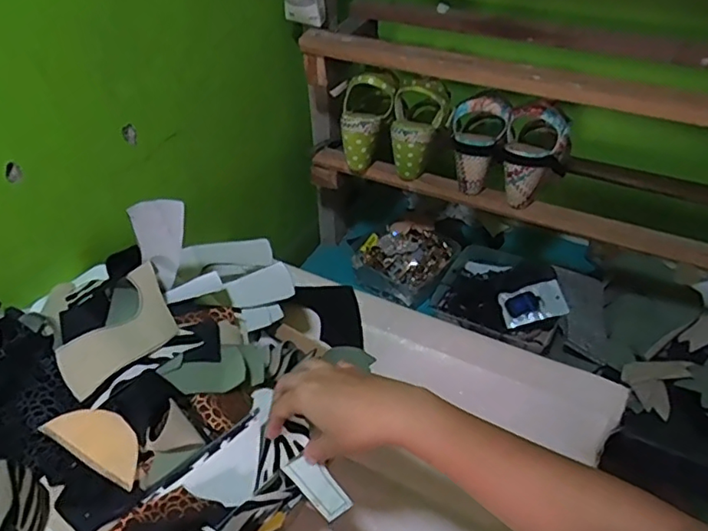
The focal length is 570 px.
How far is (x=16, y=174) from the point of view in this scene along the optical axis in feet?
1.87

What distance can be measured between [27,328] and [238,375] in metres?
0.23

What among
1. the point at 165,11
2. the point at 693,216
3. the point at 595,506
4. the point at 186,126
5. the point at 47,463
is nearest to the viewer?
the point at 595,506

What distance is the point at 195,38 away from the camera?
0.76m

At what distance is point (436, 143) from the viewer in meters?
0.88

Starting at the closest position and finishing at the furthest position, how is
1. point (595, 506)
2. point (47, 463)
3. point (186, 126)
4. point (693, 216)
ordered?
point (595, 506), point (47, 463), point (186, 126), point (693, 216)

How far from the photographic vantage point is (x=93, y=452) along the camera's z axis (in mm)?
501

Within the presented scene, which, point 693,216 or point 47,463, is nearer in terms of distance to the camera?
point 47,463

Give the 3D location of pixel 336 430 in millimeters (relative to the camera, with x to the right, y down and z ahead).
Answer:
(-13, 124, 427)

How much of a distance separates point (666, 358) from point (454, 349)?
401 millimetres

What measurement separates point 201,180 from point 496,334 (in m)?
0.51

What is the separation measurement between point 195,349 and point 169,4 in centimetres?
43.2

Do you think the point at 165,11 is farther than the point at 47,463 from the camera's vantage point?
Yes

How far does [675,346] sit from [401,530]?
0.59 metres

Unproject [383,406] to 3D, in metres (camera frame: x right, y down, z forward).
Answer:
(0.022, 0.103, 0.417)

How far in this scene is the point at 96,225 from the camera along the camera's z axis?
669mm

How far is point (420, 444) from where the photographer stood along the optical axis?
406 mm

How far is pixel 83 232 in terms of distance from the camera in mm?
654

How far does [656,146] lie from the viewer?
1.01 metres

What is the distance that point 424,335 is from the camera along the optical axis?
78.5 cm

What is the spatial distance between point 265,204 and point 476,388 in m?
0.49

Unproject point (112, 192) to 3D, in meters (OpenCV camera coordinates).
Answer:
(-0.289, -0.087, 0.680)
